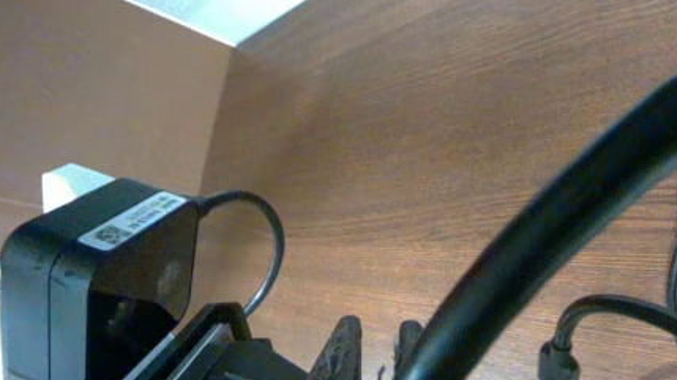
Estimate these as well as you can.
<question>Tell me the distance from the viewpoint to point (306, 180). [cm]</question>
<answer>72.1</answer>
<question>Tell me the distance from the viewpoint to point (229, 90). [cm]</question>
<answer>105.4</answer>
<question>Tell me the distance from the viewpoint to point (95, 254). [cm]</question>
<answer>11.9</answer>
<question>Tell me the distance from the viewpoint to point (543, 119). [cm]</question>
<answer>42.5</answer>
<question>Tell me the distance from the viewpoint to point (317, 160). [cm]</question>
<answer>71.0</answer>
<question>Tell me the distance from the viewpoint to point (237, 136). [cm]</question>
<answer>96.1</answer>
